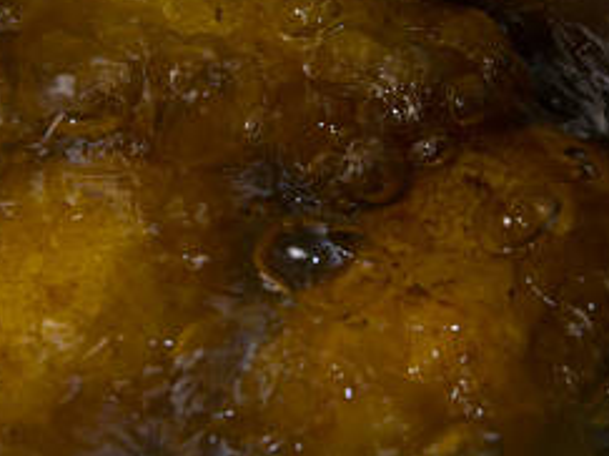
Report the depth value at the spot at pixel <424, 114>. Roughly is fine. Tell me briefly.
Its depth is about 0.31 m.
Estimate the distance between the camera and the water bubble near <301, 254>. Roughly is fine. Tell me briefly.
Estimated at 0.29 m.
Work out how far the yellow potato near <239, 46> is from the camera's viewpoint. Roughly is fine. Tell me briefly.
0.31 m or so.
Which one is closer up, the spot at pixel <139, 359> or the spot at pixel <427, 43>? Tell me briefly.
The nearer one is the spot at pixel <139, 359>.
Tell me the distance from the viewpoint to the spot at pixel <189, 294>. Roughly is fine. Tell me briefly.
Somewhere near 0.28 m.
